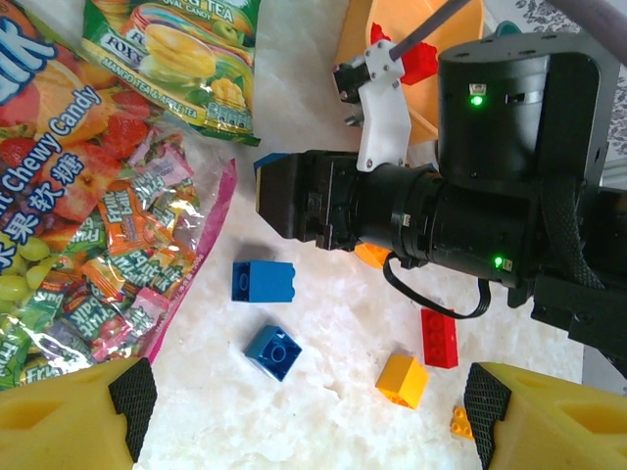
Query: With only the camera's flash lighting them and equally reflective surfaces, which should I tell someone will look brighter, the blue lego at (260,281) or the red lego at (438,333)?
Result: The blue lego.
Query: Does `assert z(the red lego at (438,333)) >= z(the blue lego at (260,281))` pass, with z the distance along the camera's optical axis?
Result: Yes.
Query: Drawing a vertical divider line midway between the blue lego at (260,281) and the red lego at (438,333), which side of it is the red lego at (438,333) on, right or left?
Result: Right.
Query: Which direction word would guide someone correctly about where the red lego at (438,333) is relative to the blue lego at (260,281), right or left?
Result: Right.
